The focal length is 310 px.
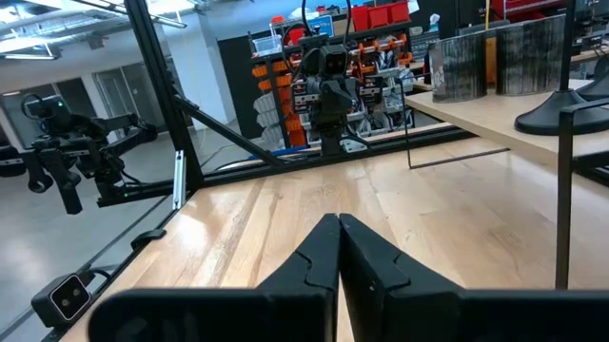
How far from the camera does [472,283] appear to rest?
316 mm

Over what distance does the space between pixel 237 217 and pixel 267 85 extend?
2.41 meters

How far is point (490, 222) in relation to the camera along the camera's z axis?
404mm

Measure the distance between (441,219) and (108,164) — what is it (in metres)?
0.81

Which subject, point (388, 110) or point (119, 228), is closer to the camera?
point (388, 110)

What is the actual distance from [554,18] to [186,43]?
5.26 m

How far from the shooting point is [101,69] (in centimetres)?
451.3

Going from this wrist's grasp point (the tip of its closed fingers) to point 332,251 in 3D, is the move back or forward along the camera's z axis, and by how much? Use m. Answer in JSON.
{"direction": "back", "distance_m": 0.035}

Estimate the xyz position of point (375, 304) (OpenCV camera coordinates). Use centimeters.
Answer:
(1.4, 2.8, 6.4)

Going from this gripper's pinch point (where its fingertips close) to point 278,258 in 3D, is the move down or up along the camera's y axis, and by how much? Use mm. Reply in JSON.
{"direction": "down", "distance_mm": 103}

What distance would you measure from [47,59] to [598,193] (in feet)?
19.61

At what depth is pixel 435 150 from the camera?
70.7 centimetres

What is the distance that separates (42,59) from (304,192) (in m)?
5.60

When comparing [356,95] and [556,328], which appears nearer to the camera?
[556,328]

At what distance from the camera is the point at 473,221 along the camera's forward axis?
41.5cm

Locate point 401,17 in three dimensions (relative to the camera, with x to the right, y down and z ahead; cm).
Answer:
(66.6, -108.8, 213.7)

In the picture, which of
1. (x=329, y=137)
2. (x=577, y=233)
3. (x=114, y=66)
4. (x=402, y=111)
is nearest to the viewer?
(x=577, y=233)

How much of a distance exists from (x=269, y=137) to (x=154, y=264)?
8.550 ft

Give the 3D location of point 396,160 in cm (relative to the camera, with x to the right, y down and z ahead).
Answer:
(20.6, -2.8, 70.0)

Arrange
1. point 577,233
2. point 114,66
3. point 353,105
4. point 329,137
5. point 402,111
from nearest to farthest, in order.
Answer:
point 577,233 → point 353,105 → point 329,137 → point 402,111 → point 114,66

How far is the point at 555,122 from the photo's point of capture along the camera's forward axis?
9.83 inches

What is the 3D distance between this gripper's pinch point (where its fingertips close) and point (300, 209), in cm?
45.9

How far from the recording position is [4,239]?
10.593 feet

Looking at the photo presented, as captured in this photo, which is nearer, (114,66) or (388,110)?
(388,110)

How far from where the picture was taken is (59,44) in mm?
4366

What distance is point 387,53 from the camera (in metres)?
2.19

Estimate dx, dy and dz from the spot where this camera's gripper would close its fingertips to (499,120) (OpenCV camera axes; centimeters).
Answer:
(19.6, -7.5, 21.7)
